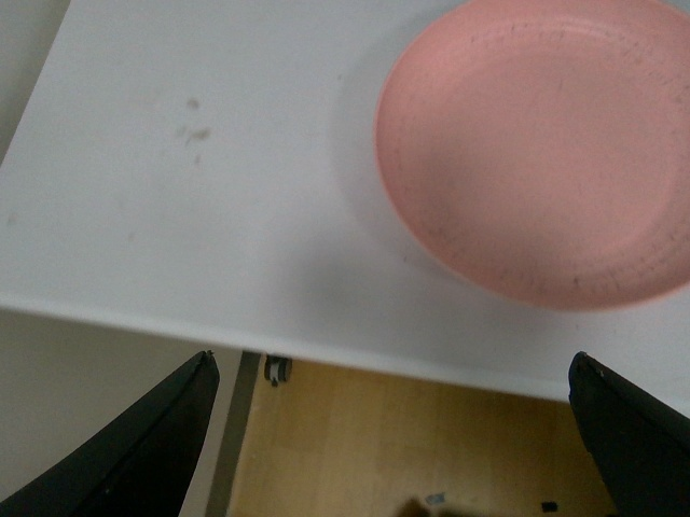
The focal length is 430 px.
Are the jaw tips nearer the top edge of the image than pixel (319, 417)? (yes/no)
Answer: Yes.
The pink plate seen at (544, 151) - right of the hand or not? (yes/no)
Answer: Yes.
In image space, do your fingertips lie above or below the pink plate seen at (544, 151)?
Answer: Below.
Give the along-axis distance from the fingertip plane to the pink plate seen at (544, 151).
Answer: Roughly 19.4 cm.
